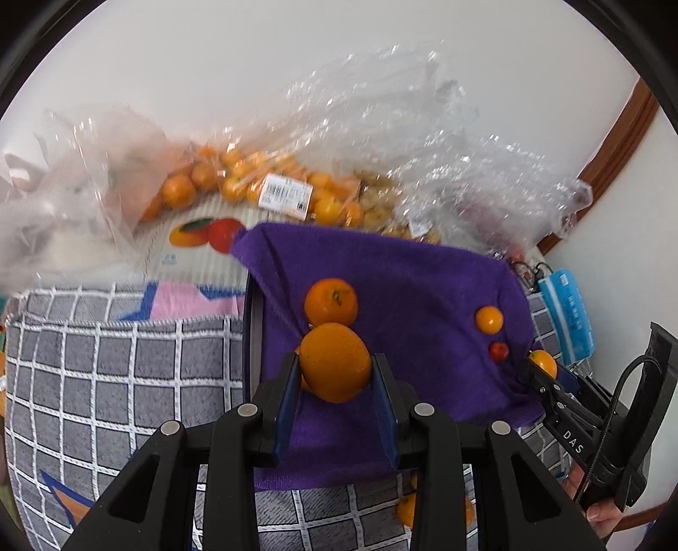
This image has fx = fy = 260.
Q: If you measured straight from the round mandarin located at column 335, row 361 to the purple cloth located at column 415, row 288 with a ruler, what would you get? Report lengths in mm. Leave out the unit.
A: 188
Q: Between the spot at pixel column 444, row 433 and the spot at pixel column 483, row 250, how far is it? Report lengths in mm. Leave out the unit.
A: 329
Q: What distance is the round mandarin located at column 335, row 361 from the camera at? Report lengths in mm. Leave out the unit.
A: 102
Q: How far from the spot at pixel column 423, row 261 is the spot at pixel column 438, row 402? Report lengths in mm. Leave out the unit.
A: 147
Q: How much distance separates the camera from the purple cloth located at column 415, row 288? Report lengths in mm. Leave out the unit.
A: 266
